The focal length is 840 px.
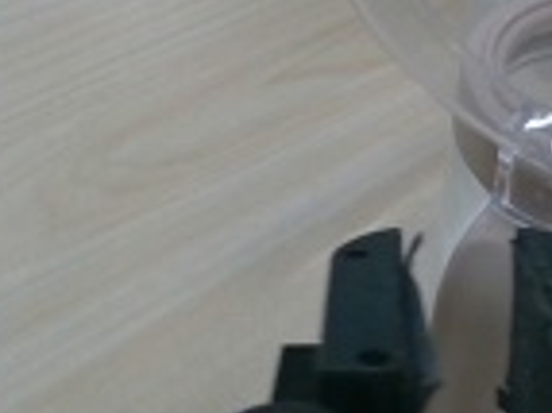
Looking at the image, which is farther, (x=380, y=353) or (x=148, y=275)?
(x=148, y=275)

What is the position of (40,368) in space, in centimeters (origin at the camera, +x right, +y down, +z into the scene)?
(-6.3, 4.4, 23.6)

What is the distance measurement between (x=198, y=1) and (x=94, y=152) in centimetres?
10.4

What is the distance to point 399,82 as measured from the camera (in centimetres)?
32.6

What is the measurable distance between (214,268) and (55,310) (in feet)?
0.152

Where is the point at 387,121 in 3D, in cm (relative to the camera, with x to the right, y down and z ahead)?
(4.2, -3.1, 30.8)

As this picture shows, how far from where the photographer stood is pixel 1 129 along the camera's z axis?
1.013 ft

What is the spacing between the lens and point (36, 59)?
0.339 metres

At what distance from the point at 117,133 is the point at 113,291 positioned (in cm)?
7.3

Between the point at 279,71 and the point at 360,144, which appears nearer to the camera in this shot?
the point at 360,144

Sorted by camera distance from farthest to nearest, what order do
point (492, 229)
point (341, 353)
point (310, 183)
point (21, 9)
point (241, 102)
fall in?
point (21, 9), point (241, 102), point (310, 183), point (492, 229), point (341, 353)

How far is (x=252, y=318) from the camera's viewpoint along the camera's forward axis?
9.63 inches

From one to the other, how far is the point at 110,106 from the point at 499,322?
0.214 metres

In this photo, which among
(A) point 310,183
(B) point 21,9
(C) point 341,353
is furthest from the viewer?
(B) point 21,9

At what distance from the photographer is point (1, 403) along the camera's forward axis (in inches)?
8.98

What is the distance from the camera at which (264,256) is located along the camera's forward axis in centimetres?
26.2

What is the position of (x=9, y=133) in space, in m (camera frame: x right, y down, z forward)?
(-0.091, -0.025, 0.308)

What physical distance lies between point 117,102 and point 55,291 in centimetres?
9.1

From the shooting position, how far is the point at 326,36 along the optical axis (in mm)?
350

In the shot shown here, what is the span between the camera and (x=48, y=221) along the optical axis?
0.905 ft

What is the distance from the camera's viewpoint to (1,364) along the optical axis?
237 millimetres

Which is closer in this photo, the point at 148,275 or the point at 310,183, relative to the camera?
the point at 148,275

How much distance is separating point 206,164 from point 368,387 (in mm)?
220
